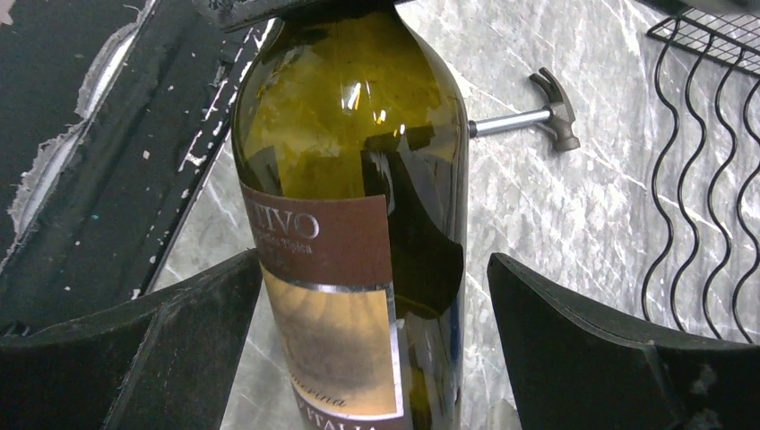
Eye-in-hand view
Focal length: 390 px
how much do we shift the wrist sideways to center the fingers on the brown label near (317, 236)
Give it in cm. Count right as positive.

-1.3

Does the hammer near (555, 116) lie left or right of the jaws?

right

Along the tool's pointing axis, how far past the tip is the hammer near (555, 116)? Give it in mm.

160

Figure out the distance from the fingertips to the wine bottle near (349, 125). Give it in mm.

66

